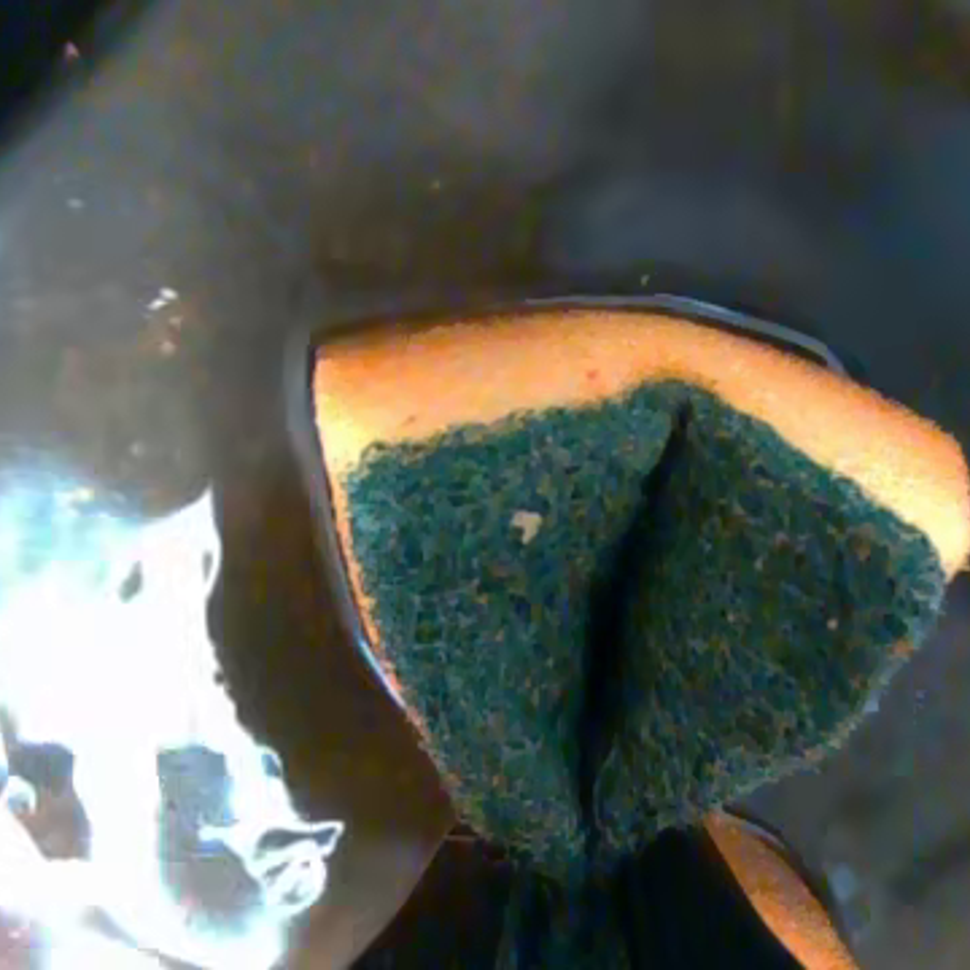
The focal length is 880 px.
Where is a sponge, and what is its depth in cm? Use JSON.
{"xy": [656, 521], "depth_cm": 7.2}
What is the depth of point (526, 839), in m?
0.068
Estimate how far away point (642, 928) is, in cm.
6.4
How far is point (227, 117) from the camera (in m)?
0.075
